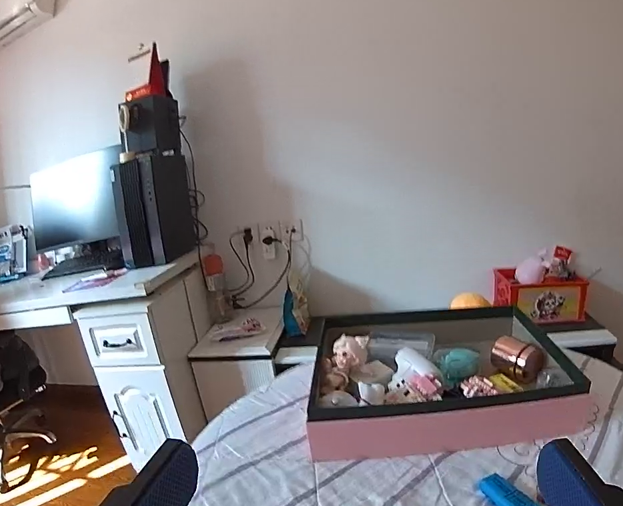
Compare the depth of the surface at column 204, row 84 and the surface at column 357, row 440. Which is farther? the surface at column 204, row 84
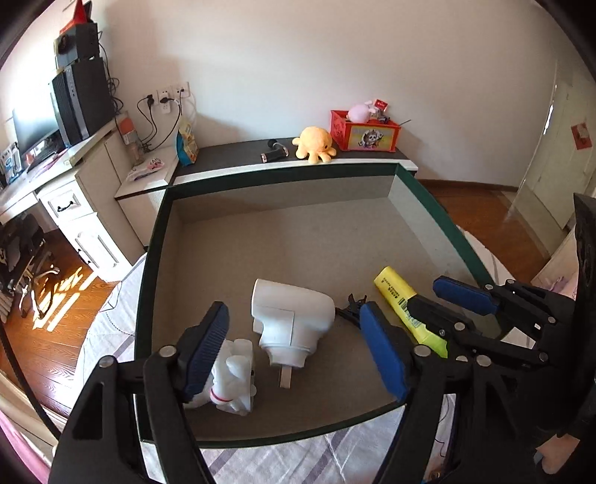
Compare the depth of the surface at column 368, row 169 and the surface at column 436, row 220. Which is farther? the surface at column 368, row 169
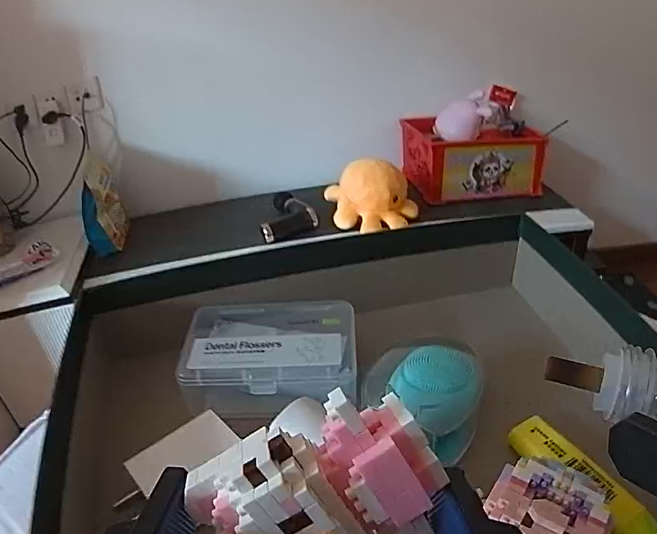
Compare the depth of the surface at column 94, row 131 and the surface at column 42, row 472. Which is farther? the surface at column 94, row 131
